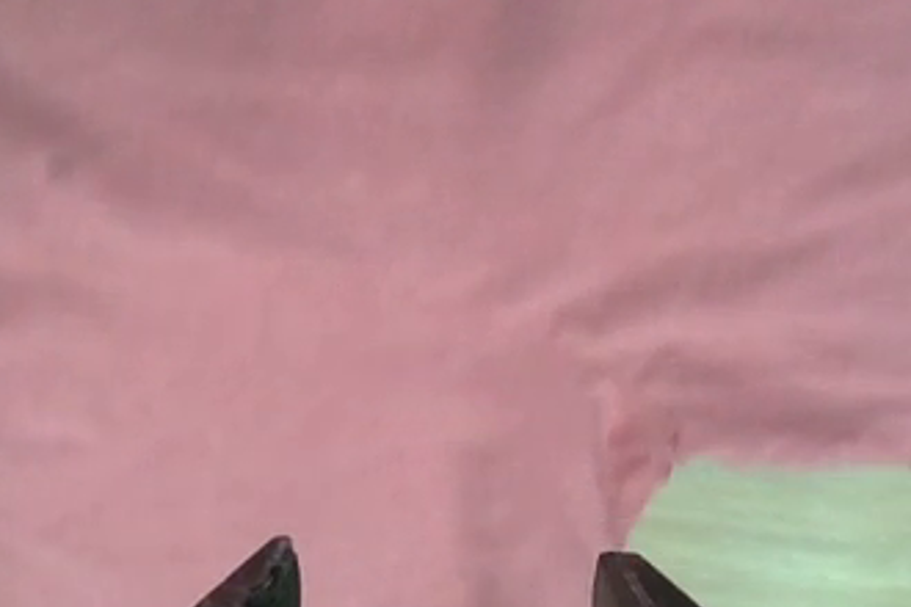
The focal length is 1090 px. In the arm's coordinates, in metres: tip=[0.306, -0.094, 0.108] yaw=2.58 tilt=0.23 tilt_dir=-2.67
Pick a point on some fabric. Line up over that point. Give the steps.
Fabric: at (183, 164)
Where the gripper would land: (399, 231)
Gap right in the picture: about -0.041 m
Gap up in the picture: about 0.017 m
Picture right, in the arm's axes = (cos(yaw), sin(yaw)) = (cos(2.58), sin(2.58)) = (-0.846, 0.533)
Picture up, in the arm's axes = (-sin(yaw), cos(yaw)) = (-0.533, -0.846)
Move = gap right * picture right + gap up * picture up = -0.041 * (-0.846, 0.533) + 0.017 * (-0.533, -0.846) = (0.026, -0.036) m
Target = tip + move = (0.306, -0.094) + (0.026, -0.036) = (0.332, -0.130) m
Length of the move = sqrt(0.026^2 + (-0.036)^2) = 0.044 m
Lined up to begin with (within 0.02 m)? 0.044 >= 0.02, so no
